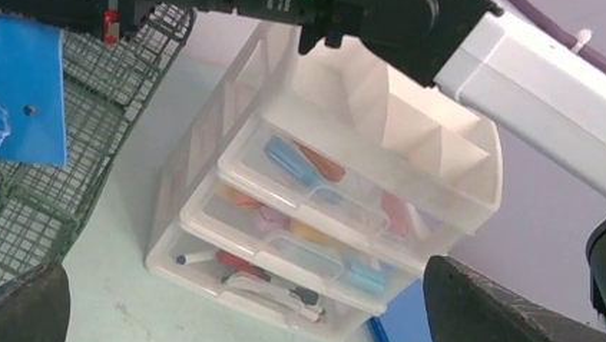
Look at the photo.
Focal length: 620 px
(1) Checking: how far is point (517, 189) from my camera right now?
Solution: 96.9 cm from the camera.
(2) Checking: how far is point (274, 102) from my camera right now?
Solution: 46.6 cm from the camera.
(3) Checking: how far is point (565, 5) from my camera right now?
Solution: 95.1 cm from the camera.
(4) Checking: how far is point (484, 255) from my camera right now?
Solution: 99.2 cm from the camera.
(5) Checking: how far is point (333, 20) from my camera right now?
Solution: 35.0 cm from the camera.
